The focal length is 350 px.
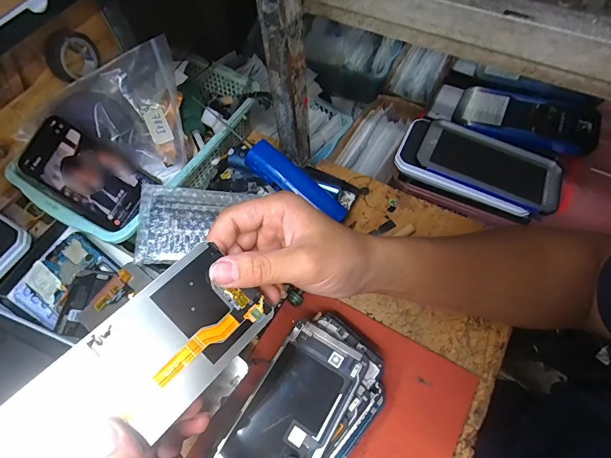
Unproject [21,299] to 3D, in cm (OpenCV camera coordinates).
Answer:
(-28.9, 7.2, 36.1)

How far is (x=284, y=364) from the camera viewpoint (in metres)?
0.313

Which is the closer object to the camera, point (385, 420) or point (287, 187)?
point (385, 420)

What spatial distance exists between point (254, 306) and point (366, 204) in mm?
248

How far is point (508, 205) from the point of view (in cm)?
42.8

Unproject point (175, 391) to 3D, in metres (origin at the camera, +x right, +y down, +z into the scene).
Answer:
(-0.085, 0.107, 0.234)

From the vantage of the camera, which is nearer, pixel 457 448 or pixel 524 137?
pixel 457 448

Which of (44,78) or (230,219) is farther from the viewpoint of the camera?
(44,78)

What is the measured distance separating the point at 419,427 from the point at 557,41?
1.075 feet

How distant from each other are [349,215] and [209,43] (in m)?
0.511

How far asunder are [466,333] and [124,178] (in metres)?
0.405

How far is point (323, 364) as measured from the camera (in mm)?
308

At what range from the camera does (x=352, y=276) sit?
0.855 feet

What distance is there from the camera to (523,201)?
423 millimetres

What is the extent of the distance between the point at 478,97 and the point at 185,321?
50.0 cm

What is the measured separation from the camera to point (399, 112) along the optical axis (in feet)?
2.081

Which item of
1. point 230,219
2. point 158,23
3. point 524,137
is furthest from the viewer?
point 158,23

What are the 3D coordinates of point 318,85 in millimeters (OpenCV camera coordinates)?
(24, -269, 667)

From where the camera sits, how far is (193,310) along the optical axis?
23.1cm

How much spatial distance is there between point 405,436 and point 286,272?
0.686 feet

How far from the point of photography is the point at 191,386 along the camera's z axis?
237 millimetres

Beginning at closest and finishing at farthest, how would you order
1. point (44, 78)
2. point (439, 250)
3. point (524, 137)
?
point (439, 250), point (44, 78), point (524, 137)

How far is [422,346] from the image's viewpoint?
360 millimetres
